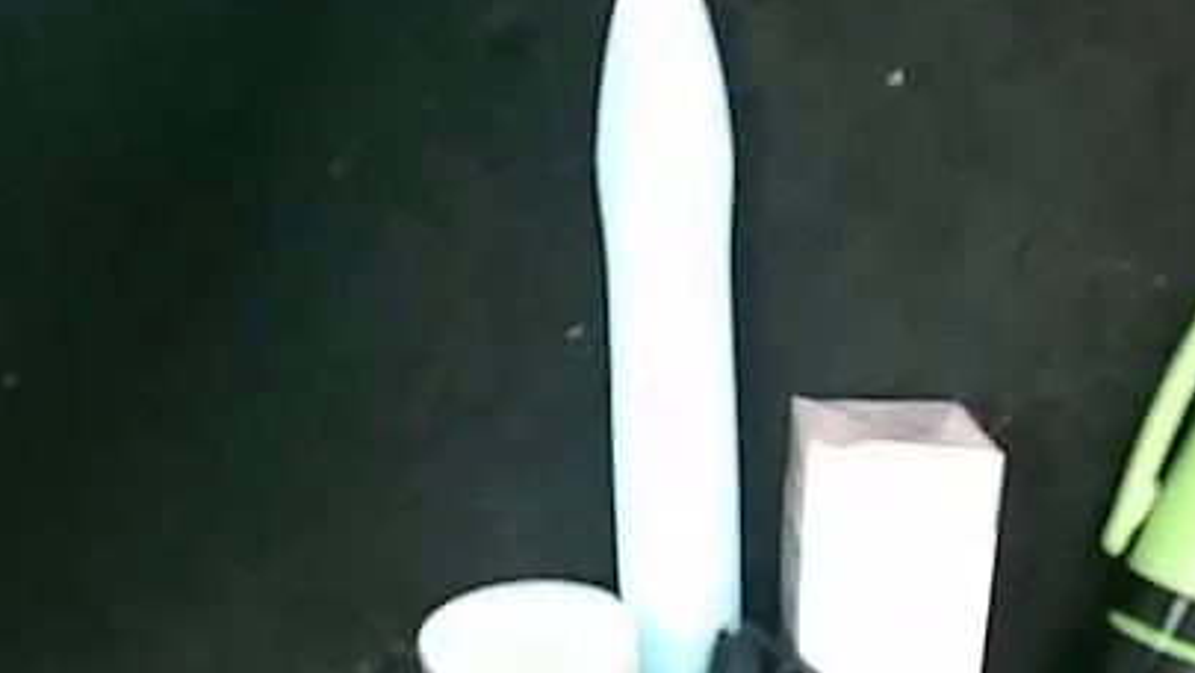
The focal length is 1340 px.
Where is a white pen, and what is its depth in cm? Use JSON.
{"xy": [665, 137], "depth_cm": 11.1}
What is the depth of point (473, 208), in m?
0.118
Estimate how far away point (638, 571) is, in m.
0.126
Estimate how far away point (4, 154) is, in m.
0.115
